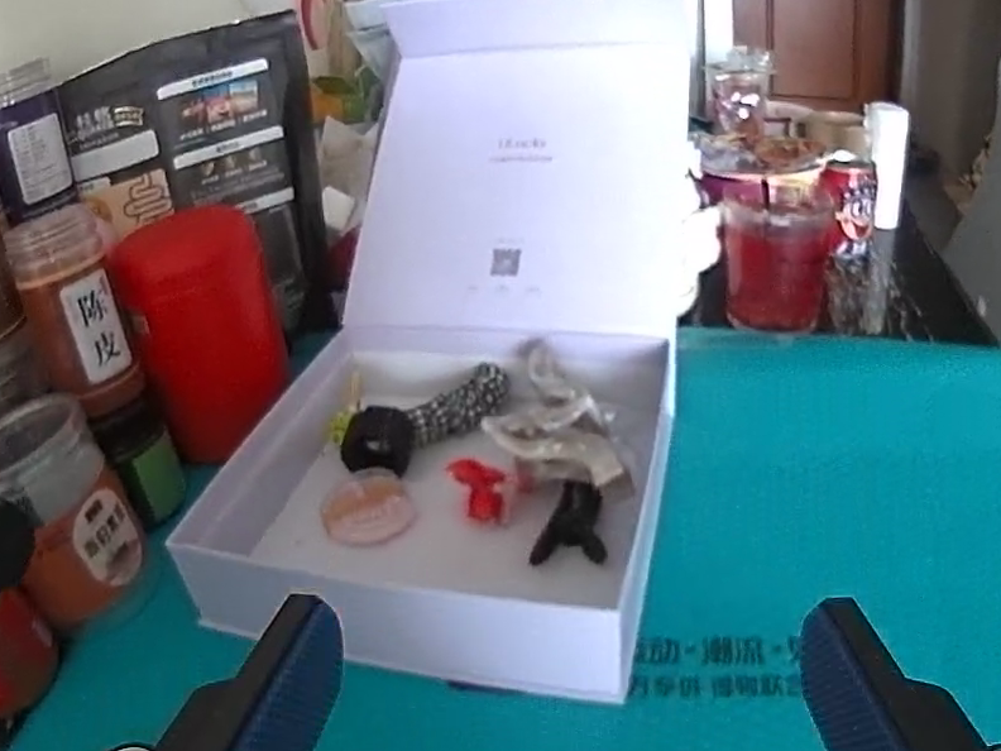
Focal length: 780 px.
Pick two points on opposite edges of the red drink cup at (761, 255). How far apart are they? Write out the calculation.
Real size ≈ 7.8 cm
Opposite edges: (724, 253), (826, 260)
Apparent size = sqrt((826 - 724)^2 + (260 - 253)^2) = 102 px
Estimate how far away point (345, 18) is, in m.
0.75
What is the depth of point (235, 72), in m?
0.51
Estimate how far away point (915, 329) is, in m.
0.60
